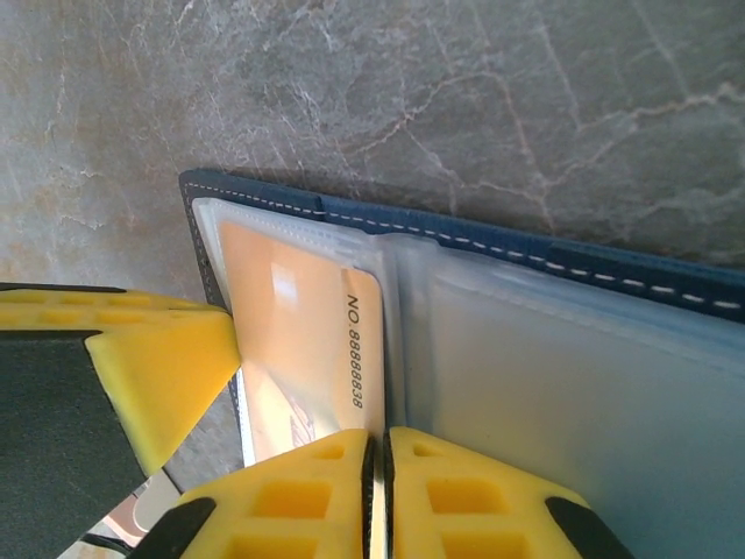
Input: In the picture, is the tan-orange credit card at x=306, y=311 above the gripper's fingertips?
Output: Yes
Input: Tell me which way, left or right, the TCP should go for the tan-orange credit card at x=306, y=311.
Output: Left
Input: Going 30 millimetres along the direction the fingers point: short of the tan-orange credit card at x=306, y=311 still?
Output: No
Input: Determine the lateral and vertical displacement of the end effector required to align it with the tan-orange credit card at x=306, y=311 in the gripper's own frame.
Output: Left by 15 millimetres / up by 24 millimetres
